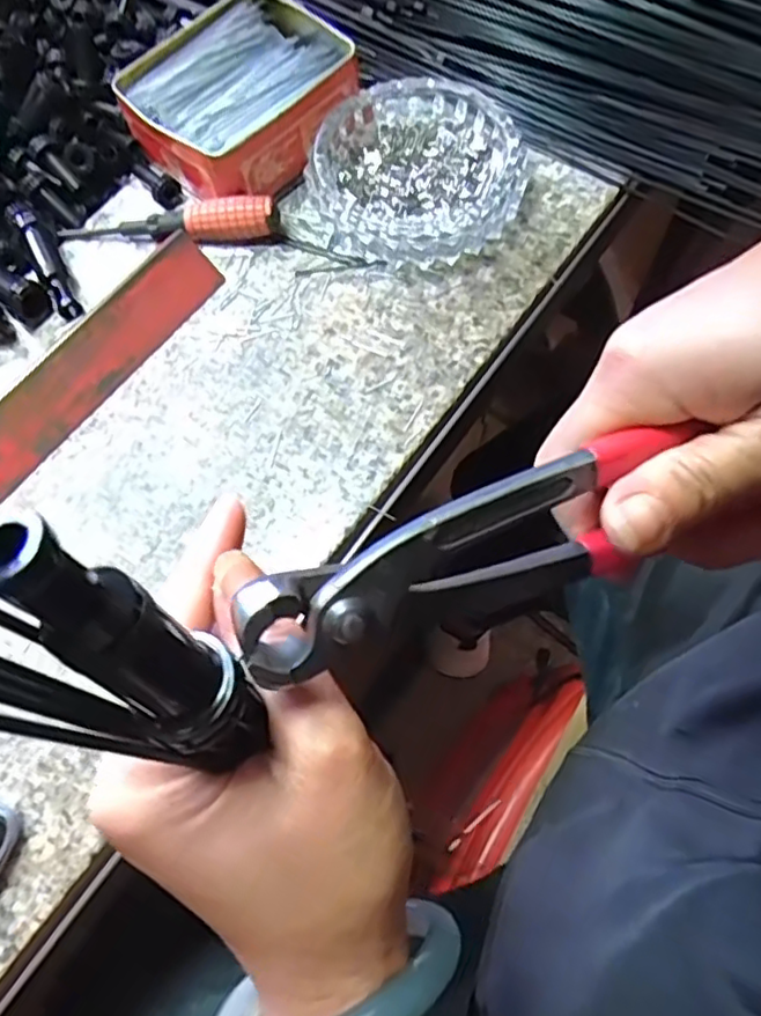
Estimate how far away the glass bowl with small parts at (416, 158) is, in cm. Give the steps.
Opposite edges: (306, 169), (527, 169)
Physical span ≈ 12.8 cm
Span in pixels = 527 − 306 = 221 px
Focal length ≈ 710 px
Distance = focal length × physical span ÷ span in pixels = 710 × 12.8 ÷ 221 = 41.1 cm
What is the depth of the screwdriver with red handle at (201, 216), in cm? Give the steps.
Opposite edges: (58, 231), (281, 231)
Physical span ≈ 13.1 cm
Span in pixels = 281 − 58 = 223 px
Distance = focal length × physical span ÷ span in pixels = 710 × 13.1 ÷ 223 = 41.7 cm
